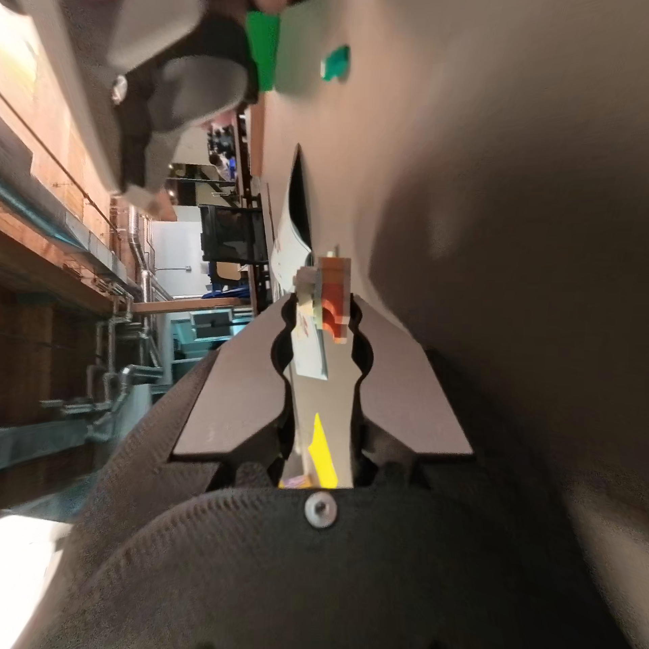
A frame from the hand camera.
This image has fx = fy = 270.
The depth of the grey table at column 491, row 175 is 3.0 inches.
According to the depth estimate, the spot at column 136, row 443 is 2.6 inches from the camera.
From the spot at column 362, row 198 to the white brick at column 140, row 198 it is 4.2 inches.
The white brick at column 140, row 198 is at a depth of 4.4 inches.
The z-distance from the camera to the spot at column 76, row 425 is 130.1 inches.
